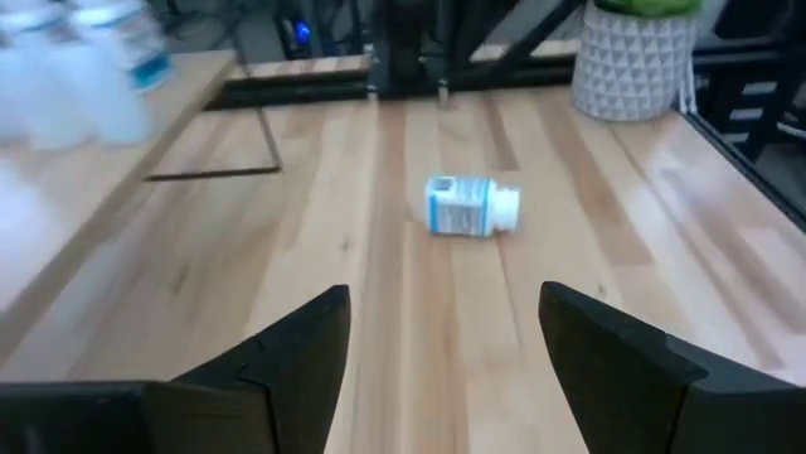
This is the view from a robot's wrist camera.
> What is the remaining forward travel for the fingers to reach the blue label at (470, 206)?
Something like 25.5 centimetres.
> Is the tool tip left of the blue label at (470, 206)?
Yes
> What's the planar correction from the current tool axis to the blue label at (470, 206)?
It's 4.6 centimetres to the right and 4.9 centimetres down in the gripper's frame.
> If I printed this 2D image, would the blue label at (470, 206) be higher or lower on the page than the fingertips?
The blue label at (470, 206) is higher in the 2D image.
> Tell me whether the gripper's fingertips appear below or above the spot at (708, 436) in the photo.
In the photo, the gripper's fingertips are above the spot at (708, 436).
